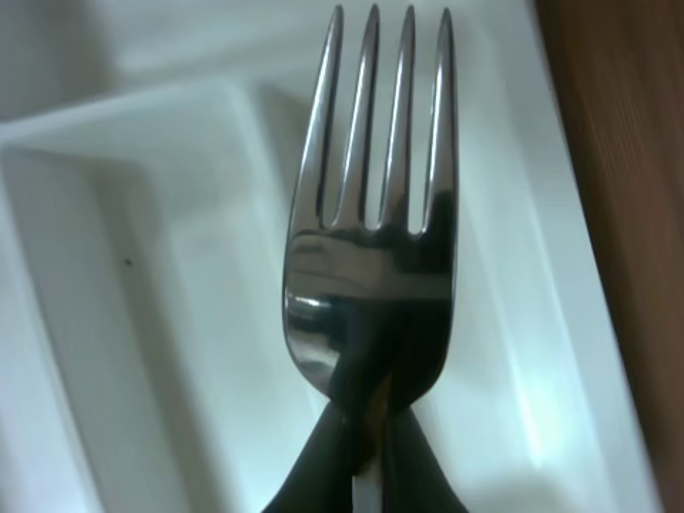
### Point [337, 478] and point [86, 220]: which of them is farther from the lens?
point [86, 220]

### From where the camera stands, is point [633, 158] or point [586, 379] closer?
point [586, 379]

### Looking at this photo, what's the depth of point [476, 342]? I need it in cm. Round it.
24 centimeters

